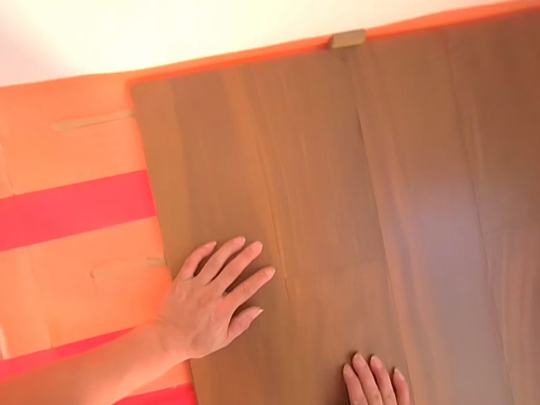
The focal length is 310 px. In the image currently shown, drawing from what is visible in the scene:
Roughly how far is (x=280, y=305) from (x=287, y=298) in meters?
0.014

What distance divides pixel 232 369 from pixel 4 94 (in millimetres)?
477

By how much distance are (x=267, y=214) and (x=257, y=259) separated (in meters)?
0.065

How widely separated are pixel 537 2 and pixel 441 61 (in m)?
0.166

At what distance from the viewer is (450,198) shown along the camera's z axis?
18.65 inches

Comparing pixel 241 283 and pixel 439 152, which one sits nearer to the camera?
pixel 241 283

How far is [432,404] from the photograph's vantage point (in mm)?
476

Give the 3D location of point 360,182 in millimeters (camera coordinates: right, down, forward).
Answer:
(132, -29, 460)

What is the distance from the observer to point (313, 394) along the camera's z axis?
0.455 meters

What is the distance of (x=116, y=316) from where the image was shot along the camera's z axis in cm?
44.9

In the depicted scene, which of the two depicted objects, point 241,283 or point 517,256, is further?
point 517,256

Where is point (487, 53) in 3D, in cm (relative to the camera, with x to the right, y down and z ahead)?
(32.8, -22.4, 47.4)

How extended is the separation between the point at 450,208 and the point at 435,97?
0.167 meters

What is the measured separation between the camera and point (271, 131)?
1.468 ft

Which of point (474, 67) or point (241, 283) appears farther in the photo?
point (474, 67)

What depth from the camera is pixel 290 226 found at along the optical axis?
17.82 inches

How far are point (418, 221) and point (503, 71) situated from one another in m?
0.267

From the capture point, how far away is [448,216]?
1.554ft

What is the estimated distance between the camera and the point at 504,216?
0.477m

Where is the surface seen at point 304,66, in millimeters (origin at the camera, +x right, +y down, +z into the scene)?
(49, -194, 447)

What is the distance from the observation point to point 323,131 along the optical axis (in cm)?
45.6
